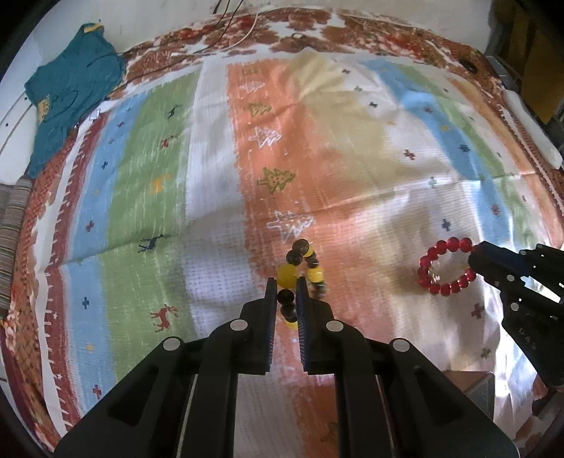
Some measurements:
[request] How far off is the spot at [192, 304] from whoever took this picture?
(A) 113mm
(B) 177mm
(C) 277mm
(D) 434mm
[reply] B
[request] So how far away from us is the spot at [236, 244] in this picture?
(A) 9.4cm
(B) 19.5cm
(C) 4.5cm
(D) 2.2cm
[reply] B
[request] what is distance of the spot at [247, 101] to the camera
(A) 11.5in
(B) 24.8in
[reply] A
